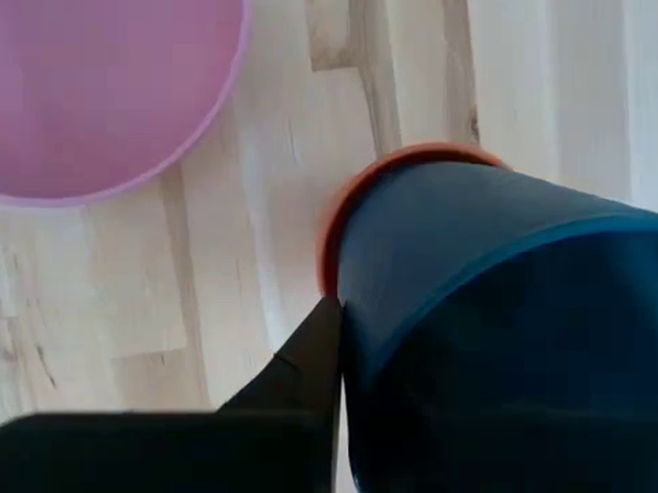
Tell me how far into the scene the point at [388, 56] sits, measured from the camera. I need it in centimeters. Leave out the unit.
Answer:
23.9
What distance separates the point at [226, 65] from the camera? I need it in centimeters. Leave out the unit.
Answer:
17.0
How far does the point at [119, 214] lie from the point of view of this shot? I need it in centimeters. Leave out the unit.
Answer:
23.0
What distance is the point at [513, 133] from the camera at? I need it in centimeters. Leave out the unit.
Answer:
25.1
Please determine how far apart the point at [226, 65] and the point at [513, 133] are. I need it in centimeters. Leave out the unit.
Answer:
16.3
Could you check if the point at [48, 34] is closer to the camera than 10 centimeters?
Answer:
nope
